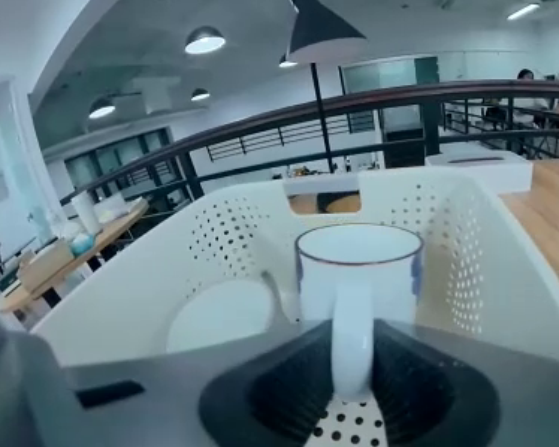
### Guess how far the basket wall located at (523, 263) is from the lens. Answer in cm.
~5.0 centimeters

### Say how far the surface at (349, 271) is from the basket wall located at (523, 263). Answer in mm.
~77 millimeters

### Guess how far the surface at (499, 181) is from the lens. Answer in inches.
~11.3 inches

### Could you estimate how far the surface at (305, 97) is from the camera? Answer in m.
~5.427 meters

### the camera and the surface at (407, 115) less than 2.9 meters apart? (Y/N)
N

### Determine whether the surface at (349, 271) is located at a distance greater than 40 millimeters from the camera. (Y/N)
Y

